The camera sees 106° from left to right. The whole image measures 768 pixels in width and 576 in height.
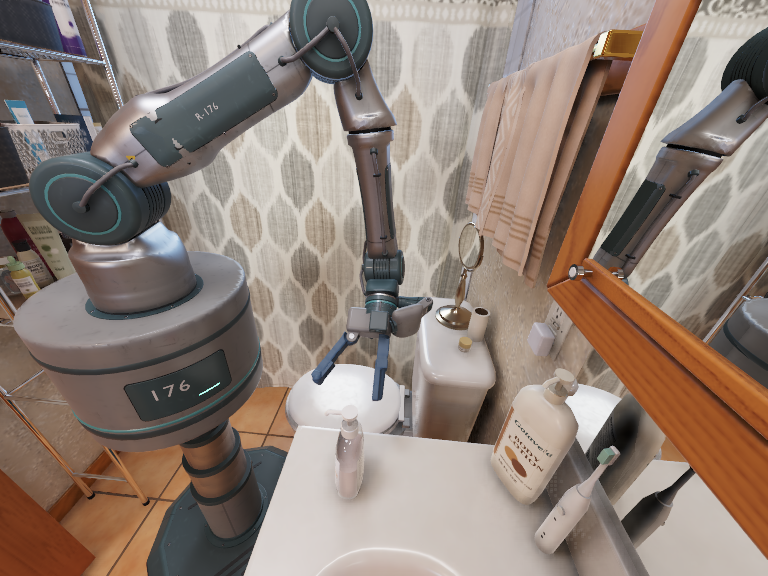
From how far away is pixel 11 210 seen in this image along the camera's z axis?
2.717ft

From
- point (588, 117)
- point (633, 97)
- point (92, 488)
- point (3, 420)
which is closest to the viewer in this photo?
point (633, 97)

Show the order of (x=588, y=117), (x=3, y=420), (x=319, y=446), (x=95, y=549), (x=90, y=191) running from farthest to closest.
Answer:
(x=95, y=549)
(x=3, y=420)
(x=319, y=446)
(x=588, y=117)
(x=90, y=191)

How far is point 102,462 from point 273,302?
3.204ft

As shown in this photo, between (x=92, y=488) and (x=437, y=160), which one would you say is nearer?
(x=437, y=160)

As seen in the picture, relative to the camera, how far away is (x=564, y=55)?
44.0cm

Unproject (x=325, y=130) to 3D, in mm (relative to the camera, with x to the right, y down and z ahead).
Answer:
(-203, -546, 1009)

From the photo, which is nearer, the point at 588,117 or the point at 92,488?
the point at 588,117

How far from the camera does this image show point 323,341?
1.500 m

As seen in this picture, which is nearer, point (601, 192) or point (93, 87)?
point (601, 192)

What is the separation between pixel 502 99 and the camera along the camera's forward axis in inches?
27.79

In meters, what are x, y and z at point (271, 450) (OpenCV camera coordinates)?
(-0.466, 0.673, 1.206)

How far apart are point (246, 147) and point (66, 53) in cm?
46.3

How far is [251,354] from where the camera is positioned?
63.8 cm

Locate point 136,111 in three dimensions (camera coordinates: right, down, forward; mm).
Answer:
(-319, -227, 375)

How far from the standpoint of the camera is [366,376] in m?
1.253

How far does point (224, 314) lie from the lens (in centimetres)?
52.9

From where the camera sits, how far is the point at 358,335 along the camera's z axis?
0.553 meters

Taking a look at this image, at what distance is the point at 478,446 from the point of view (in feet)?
1.900

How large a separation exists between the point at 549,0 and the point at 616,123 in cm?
73.1

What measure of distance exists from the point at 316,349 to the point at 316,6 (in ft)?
4.492

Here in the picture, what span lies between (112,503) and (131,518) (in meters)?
0.120

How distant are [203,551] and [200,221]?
115.2 centimetres
